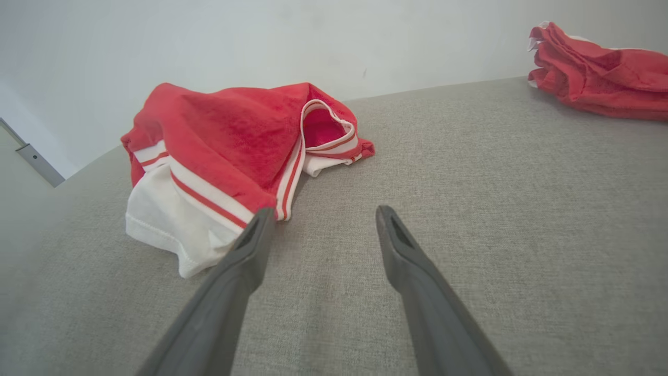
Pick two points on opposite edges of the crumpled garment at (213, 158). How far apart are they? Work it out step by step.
Real size: about 19.8 cm
Edge pixels: (125, 212), (324, 92)
Size in pixels = sqrt((324 - 125)^2 + (212 - 92)^2) = 232 px
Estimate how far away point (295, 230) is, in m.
0.194
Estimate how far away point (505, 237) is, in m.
0.152
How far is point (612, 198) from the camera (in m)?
0.154
